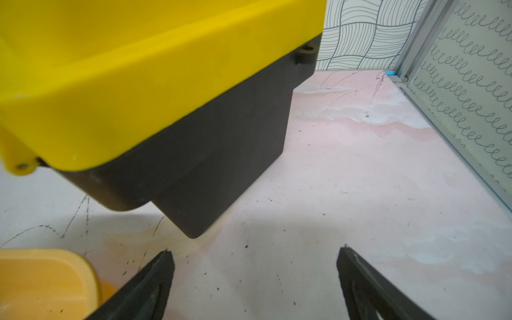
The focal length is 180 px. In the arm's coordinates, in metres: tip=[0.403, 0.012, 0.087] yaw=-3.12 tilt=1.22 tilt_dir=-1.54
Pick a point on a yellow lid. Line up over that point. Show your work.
Yellow lid: at (205, 77)
Going straight down, the gripper lands at: (256, 287)
Gap right in the picture ~ -0.019 m
Gap up in the picture ~ 0.045 m
Picture right, in the arm's axes = (cos(yaw), sin(yaw)) = (cos(-3.12), sin(-3.12)) = (-1.000, -0.022)
Picture up, in the arm's axes = (-sin(yaw), cos(yaw)) = (0.022, -1.000)
Move = gap right * picture right + gap up * picture up = -0.019 * (-1.000, -0.022) + 0.045 * (0.022, -1.000) = (0.020, -0.045) m
Goal = tip + move = (0.403, 0.012) + (0.020, -0.045) = (0.423, -0.033) m
Distance to move = sqrt(0.020**2 + (-0.045)**2) = 0.049 m
Lined up already (within 0.02 m)? 0.049 >= 0.02, so no
